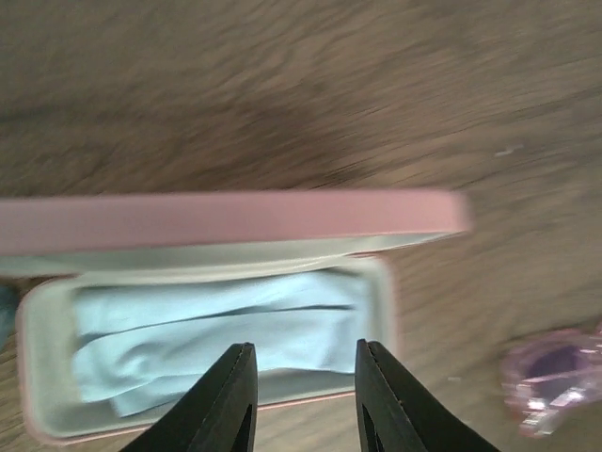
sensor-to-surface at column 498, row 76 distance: 21.1 cm
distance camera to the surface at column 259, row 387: 17.7 cm
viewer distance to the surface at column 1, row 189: 15.8 cm
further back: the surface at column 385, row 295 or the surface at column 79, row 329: The surface at column 385, row 295
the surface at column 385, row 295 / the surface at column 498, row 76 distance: 14.3 cm
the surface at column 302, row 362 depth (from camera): 17.4 cm
